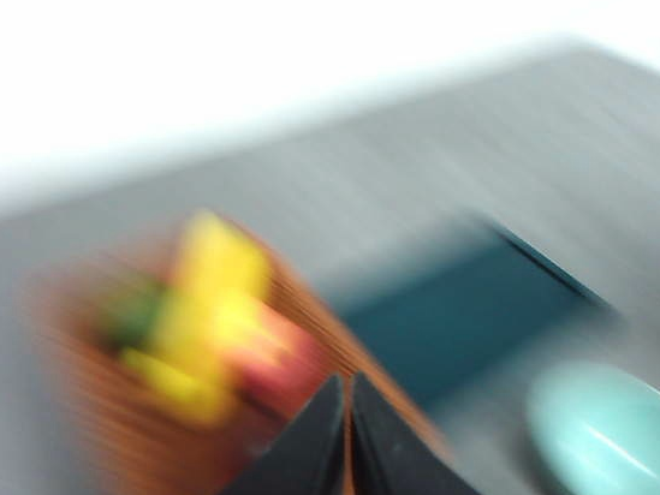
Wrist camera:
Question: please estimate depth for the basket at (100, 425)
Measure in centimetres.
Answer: 37.1 cm.

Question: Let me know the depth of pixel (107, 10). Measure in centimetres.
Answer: That's 63.4 cm.

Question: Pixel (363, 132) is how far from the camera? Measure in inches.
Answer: It's about 31.5 in away.

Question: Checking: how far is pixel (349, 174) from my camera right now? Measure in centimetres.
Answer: Estimated at 72.3 cm.

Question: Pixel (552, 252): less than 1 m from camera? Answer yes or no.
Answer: Yes.

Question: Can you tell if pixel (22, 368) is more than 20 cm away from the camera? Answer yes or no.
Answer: Yes.

